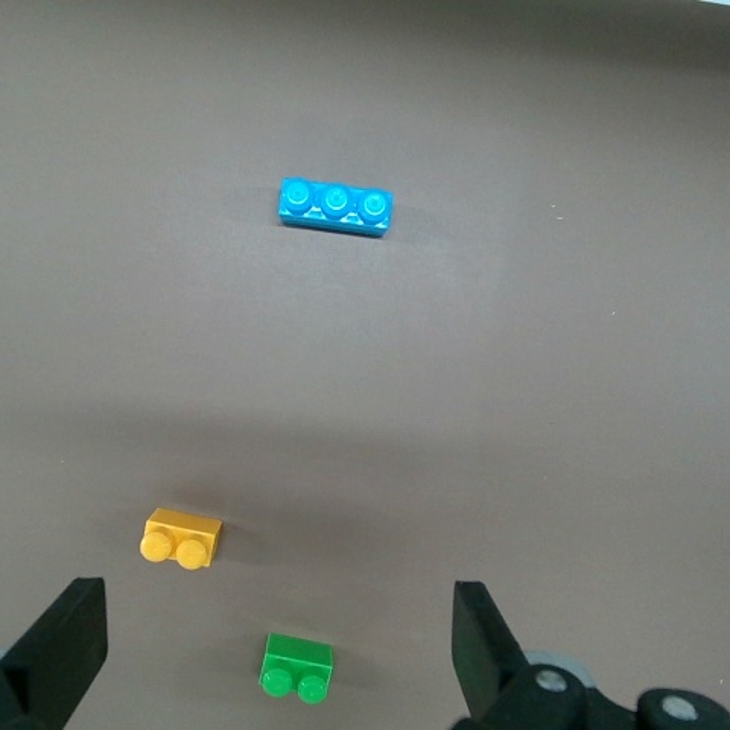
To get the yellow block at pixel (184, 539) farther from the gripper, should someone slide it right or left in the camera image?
left
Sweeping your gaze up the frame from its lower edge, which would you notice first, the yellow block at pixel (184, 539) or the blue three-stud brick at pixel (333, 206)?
the yellow block
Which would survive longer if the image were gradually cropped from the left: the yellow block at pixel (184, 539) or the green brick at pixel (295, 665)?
the green brick
